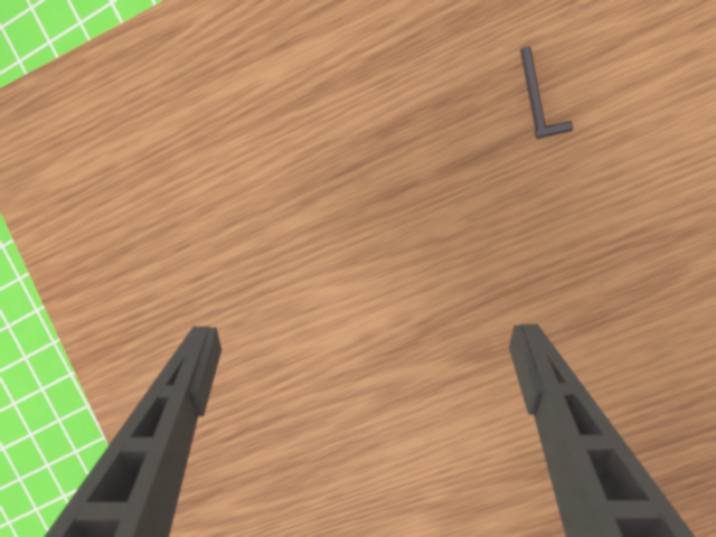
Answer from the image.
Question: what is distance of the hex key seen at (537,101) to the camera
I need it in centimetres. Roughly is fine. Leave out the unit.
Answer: 21

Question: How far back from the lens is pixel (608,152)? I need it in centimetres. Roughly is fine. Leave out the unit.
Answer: 22

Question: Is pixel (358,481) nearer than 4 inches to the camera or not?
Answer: no

